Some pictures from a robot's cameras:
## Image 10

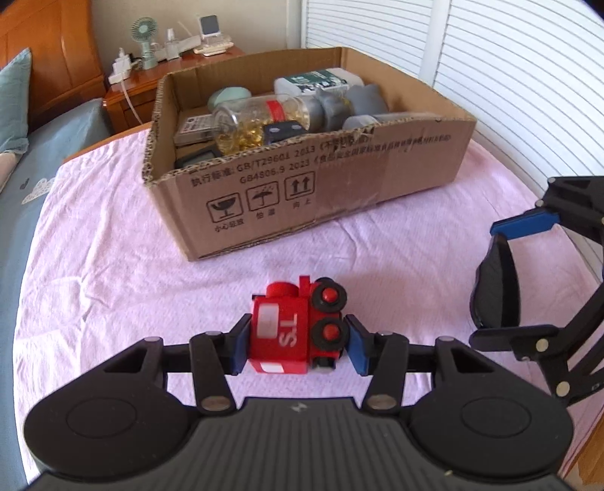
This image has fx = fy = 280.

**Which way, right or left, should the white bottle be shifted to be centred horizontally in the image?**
right

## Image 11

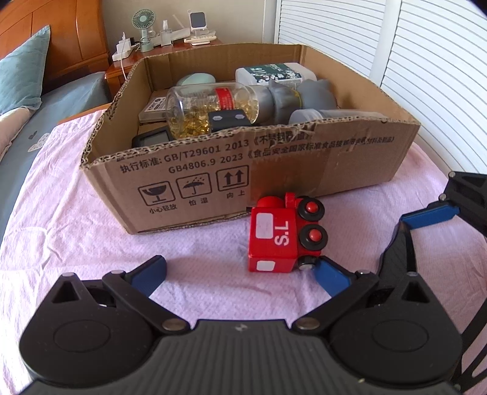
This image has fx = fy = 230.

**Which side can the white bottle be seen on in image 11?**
left

